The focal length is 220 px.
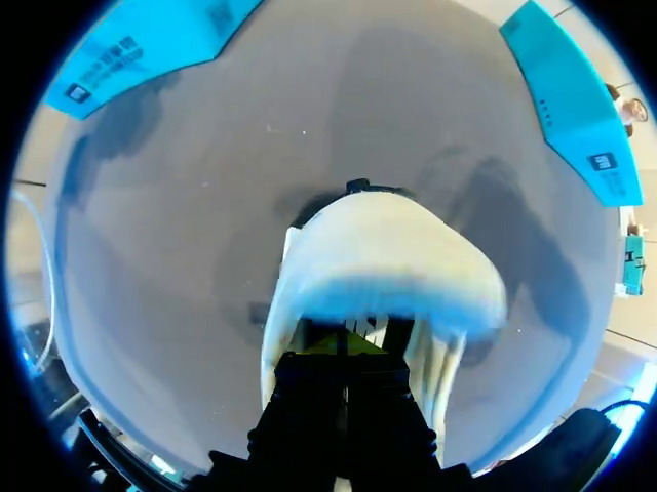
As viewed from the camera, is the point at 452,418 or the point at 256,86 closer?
the point at 256,86

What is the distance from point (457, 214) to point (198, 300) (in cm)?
21.7

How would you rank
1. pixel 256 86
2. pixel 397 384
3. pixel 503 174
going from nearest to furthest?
1. pixel 397 384
2. pixel 256 86
3. pixel 503 174

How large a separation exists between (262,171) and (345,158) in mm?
60

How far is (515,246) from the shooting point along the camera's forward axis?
0.538 ft

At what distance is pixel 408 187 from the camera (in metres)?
0.150

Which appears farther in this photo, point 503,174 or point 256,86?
point 503,174

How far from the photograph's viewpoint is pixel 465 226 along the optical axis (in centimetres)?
15.6

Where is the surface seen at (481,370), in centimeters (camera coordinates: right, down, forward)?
(14.7, 12.6, 17.0)

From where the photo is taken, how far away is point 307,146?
0.141 metres

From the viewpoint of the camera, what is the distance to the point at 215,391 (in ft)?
0.475

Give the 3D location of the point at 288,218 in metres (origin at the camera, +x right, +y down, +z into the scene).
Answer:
(-0.037, -0.023, 0.143)

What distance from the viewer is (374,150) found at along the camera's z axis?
0.146m

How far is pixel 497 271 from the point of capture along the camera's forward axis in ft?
0.523

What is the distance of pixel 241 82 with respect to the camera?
130 mm

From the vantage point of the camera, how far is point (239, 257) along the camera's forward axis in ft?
0.463

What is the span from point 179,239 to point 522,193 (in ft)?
1.055

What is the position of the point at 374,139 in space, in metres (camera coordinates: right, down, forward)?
(0.023, -0.084, 0.145)

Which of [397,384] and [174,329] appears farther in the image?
[174,329]

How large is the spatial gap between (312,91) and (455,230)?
0.161m

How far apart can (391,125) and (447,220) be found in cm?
8.7

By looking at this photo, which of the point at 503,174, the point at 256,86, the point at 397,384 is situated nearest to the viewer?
the point at 397,384

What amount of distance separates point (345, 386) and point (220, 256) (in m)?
0.125
